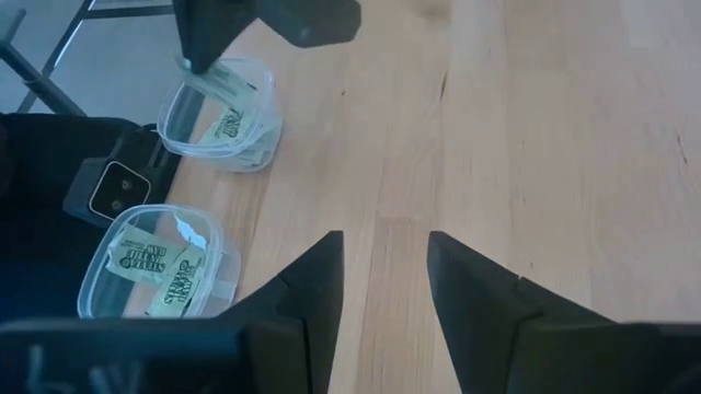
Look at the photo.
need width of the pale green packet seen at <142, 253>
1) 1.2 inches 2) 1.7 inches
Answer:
2)
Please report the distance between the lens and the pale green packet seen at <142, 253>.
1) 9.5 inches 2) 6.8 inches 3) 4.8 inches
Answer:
1)
